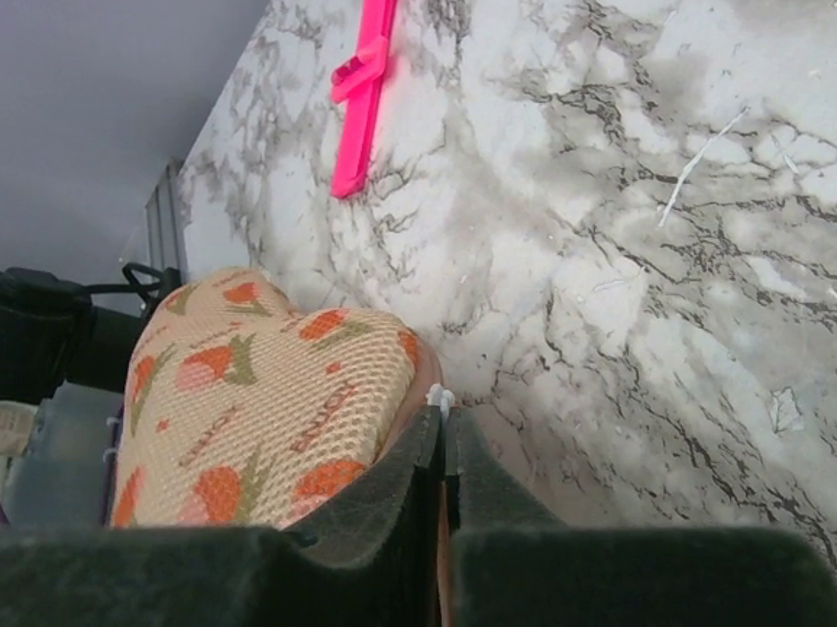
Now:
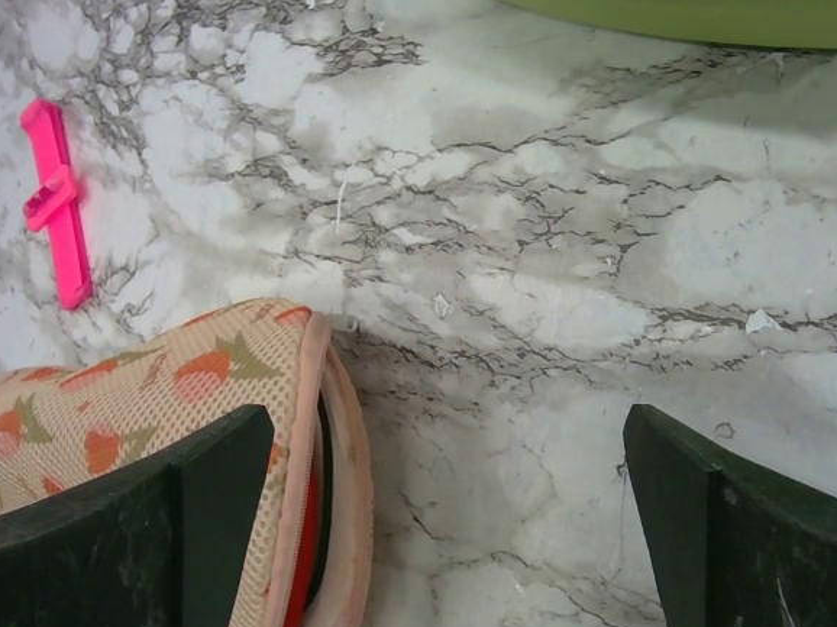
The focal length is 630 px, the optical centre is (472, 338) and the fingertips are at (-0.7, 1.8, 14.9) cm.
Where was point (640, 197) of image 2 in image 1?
out of view
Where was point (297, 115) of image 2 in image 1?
[664, 36]
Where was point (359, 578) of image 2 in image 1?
out of view
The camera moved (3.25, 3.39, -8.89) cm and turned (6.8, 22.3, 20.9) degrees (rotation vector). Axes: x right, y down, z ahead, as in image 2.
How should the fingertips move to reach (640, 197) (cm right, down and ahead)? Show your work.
Same point in image 1: out of view, so can't triangulate
Estimated depth: about 22.9 cm
Right of the camera = (x - centre x) * depth / focal length = (640 - 472) * 22.9 / 630 = 6.1 cm
Down from the camera = (y - centre y) * depth / focal length = (197 - 338) * 22.9 / 630 = -5.1 cm
Offset = (right, down, depth) - fingertips = (6.1, -5.1, 22.9) - (-0.7, 1.8, 14.9) = (6.8, -6.9, 8.0) cm
Between the fingers? no
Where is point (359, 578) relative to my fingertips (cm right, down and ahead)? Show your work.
Same point in image 1: out of view, so can't triangulate
Estimated depth: about 22.2 cm
Right of the camera = (x - centre x) * depth / focal length = (359 - 472) * 22.2 / 630 = -4.0 cm
Down from the camera = (y - centre y) * depth / focal length = (578 - 338) * 22.2 / 630 = 8.5 cm
Offset = (right, down, depth) - fingertips = (-4.0, 8.5, 22.2) - (-0.7, 1.8, 14.9) = (-3.3, 6.7, 7.3) cm
Between the fingers? no
